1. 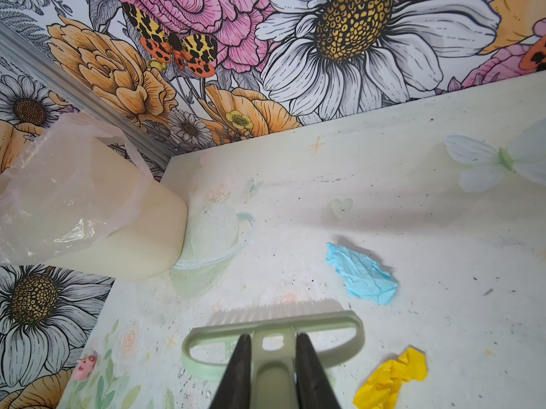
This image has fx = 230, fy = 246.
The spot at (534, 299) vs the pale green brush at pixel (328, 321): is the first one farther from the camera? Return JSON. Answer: {"answer": true}
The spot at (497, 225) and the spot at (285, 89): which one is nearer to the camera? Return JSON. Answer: {"answer": "spot at (497, 225)"}
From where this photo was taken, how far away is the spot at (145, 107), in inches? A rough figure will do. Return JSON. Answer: {"answer_in": 23}
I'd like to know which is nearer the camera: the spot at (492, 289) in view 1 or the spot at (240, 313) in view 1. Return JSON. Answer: {"answer": "spot at (492, 289) in view 1"}
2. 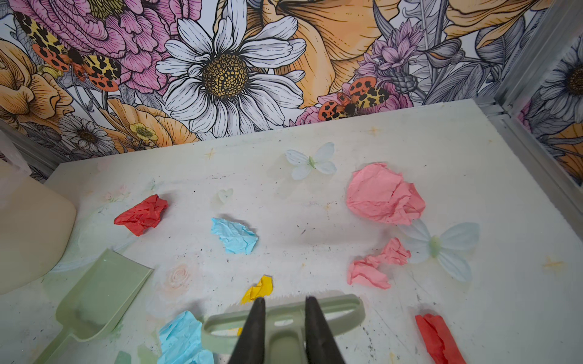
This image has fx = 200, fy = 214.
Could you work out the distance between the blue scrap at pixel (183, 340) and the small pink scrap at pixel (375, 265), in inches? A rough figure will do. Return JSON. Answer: {"answer_in": 11}
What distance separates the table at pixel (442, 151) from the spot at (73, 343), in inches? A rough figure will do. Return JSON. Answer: {"answer_in": 27}
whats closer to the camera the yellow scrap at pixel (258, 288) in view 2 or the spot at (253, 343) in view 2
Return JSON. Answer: {"answer": "spot at (253, 343) in view 2"}
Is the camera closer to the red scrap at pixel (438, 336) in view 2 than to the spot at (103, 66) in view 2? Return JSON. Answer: {"answer": true}
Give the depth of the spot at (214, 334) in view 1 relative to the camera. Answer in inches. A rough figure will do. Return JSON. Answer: {"answer_in": 4}
